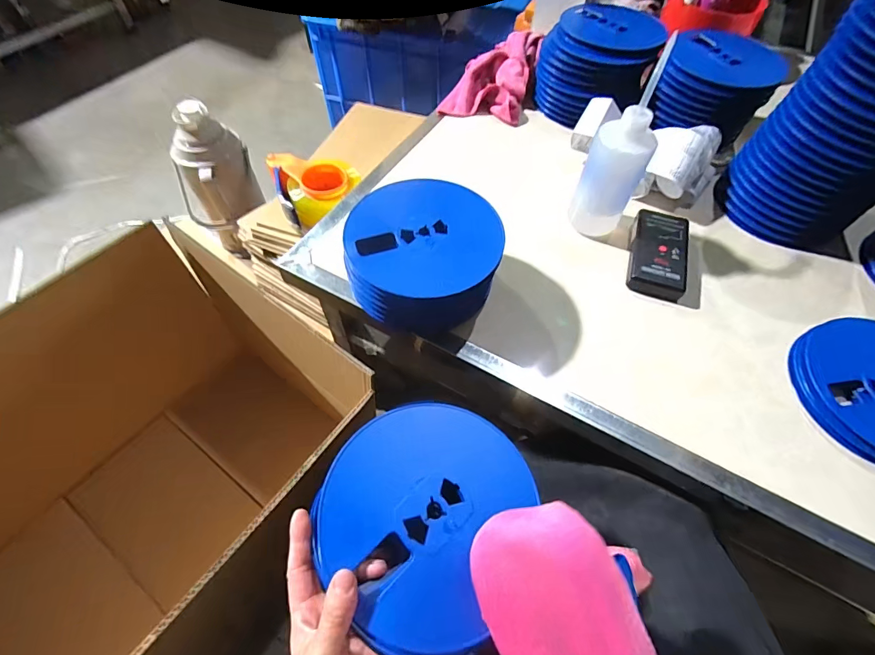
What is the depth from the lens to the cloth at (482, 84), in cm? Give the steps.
Edges: (529, 31), (506, 124)
Physical span across the view ~ 17.3 cm
Apparent span = sqrt((529 - 506)**2 + (124 - 31)**2) = 96 px
Focal length ~ 410 px
Distance = focal length * physical span / apparent span = 410 * 17.3 / 96 = 73.9 cm
